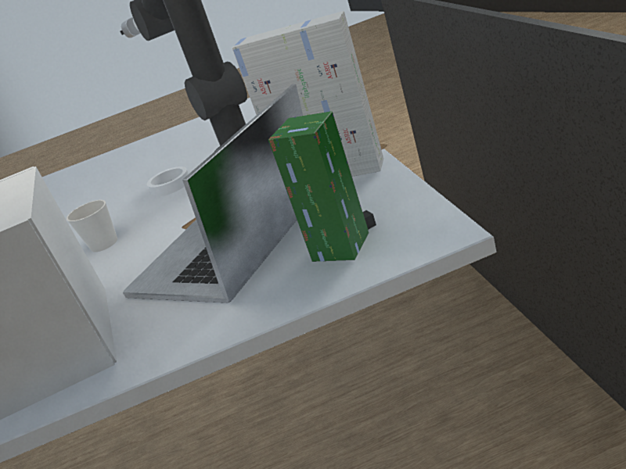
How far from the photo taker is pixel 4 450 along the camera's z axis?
81.4 cm

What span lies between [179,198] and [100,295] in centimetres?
38.5

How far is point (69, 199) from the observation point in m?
1.559

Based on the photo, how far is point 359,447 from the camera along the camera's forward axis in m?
1.530

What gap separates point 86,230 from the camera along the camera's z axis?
120.0 centimetres

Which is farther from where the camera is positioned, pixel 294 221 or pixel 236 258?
pixel 294 221

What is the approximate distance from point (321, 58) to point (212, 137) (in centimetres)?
63.7

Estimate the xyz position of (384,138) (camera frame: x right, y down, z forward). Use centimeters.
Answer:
(35.6, -47.7, 313.8)

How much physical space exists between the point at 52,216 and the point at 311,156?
0.389m

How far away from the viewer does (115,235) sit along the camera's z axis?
124.8 centimetres

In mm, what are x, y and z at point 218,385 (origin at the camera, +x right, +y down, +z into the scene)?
(-282, 453, 1888)

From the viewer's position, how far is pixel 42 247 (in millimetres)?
787

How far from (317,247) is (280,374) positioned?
99.6cm

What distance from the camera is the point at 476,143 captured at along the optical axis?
160.0 centimetres

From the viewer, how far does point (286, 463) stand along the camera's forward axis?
1.557m

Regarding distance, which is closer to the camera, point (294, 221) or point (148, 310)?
point (148, 310)

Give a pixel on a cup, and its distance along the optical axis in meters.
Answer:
(94,225), 1.199 meters

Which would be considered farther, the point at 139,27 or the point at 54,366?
the point at 139,27
